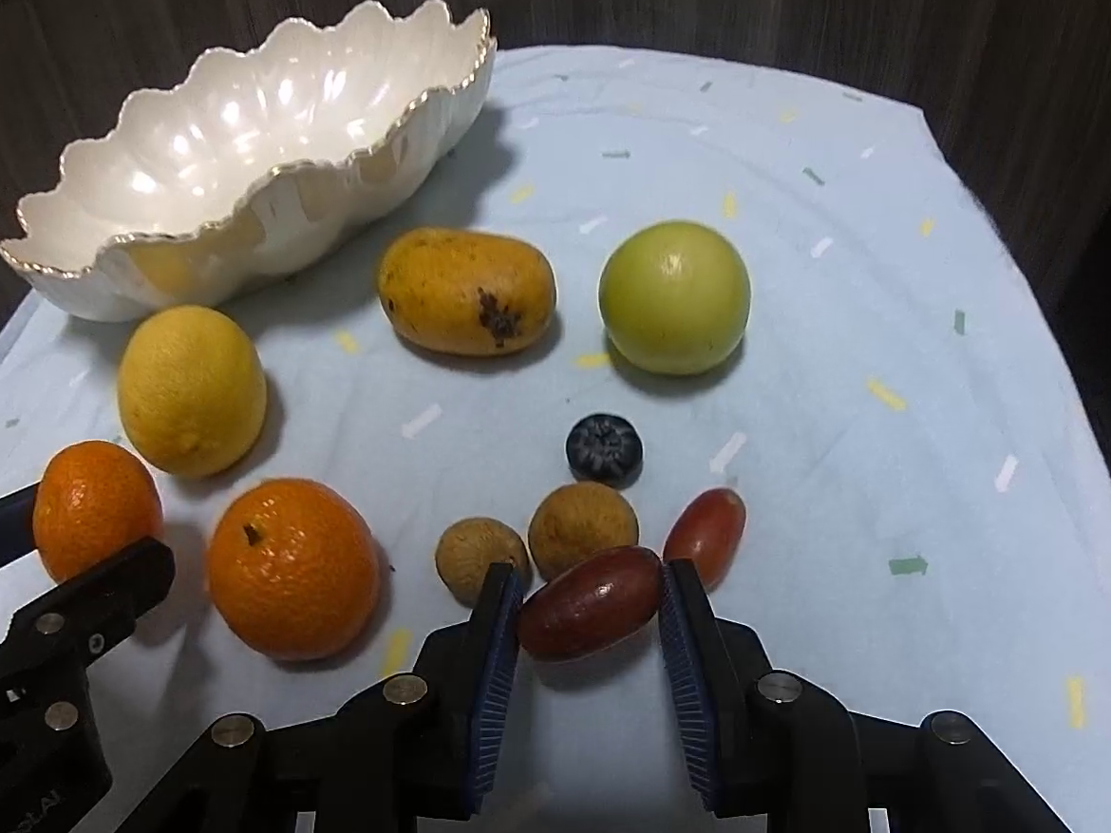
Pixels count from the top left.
Jaw opening for the green fruit at (672,294)?
1. 2.7 cm
2. 4.5 cm
3. 7.7 cm
4. 13.2 cm
-> 2. 4.5 cm
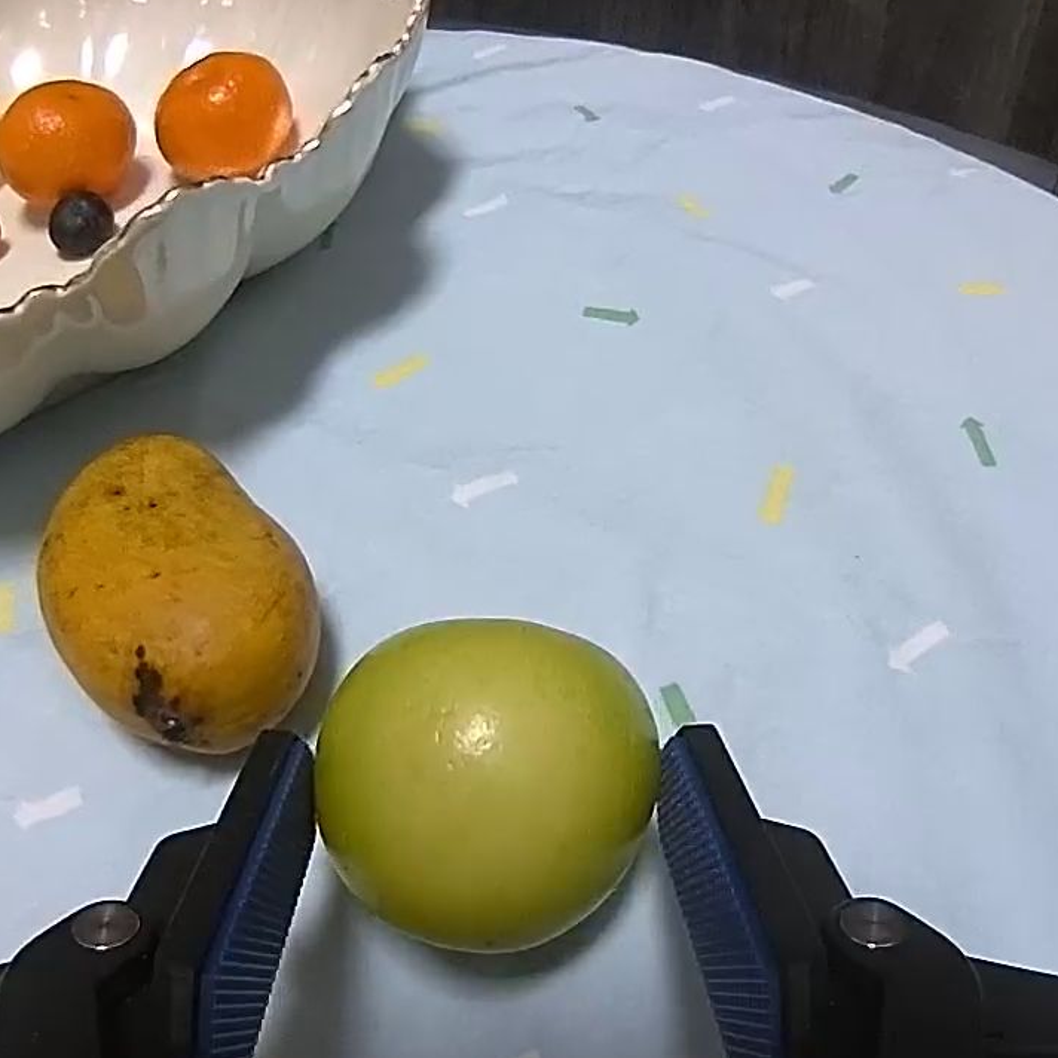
Jaw opening for the green apple at (483,757)?
1. 4.3 cm
2. 9.4 cm
-> 1. 4.3 cm
